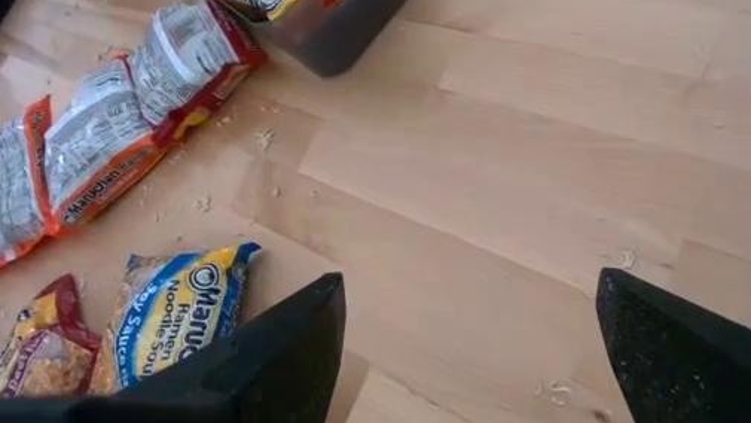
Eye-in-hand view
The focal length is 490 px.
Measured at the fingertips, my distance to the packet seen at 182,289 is 28.0 cm.
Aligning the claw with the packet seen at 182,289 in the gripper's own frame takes 17.6 cm left and 10.6 cm down.
